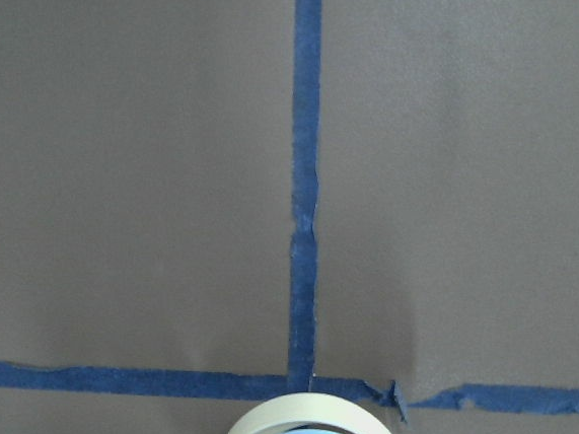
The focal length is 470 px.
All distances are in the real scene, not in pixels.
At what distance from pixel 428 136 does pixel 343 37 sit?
1.93 inches

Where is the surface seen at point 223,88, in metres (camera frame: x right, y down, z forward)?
(-0.025, -0.048, 0.179)

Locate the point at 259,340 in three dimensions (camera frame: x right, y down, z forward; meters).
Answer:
(-0.011, 0.046, 0.175)

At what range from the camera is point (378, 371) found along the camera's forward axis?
17.3cm

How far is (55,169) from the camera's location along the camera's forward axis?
0.179 meters

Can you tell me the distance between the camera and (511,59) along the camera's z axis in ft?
0.584

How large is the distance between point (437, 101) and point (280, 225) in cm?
7.4

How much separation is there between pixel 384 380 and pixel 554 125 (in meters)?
0.113

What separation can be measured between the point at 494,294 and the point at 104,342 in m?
0.146

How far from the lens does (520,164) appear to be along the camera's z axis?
0.176 meters

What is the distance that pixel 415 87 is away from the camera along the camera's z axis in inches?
7.01

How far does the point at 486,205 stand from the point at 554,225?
2.6cm

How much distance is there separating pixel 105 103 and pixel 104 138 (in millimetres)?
13

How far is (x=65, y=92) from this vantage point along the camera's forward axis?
18.0 centimetres

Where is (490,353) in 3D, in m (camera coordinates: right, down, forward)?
(0.074, 0.050, 0.173)

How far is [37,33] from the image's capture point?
0.596ft

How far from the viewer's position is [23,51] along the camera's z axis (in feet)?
0.595

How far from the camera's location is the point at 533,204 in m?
0.175
